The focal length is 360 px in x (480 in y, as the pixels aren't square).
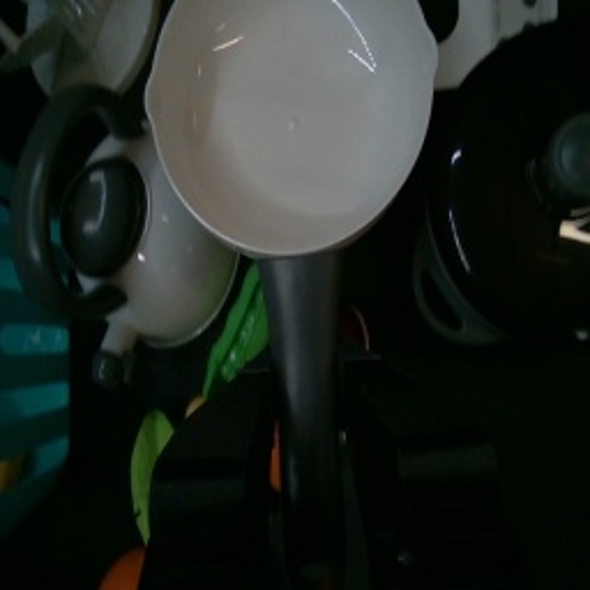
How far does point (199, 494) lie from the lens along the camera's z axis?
0.070m

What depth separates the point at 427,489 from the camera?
0.232 feet

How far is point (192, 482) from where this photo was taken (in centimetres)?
7.0

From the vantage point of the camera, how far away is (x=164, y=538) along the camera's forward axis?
69 millimetres

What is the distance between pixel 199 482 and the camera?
0.230 feet

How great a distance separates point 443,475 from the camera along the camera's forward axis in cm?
7.1
